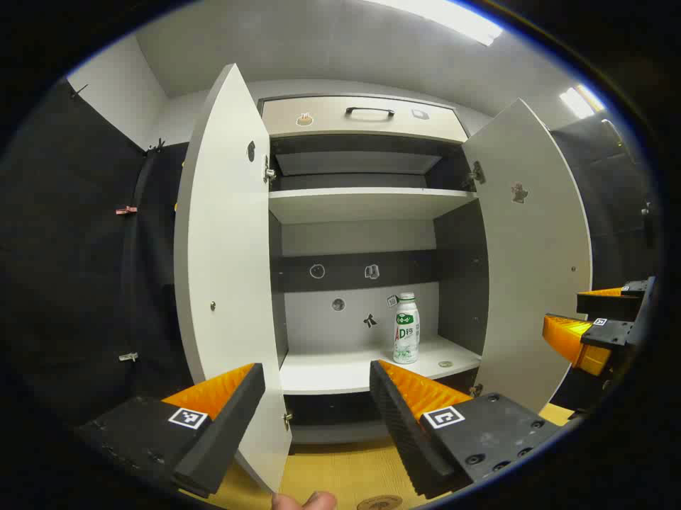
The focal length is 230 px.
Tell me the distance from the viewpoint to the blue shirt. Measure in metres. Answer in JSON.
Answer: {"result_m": null}
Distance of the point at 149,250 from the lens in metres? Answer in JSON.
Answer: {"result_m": 0.738}
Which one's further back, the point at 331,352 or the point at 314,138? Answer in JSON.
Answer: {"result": "point at 331,352"}
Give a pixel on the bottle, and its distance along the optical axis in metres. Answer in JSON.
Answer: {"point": [406, 328], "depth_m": 0.526}
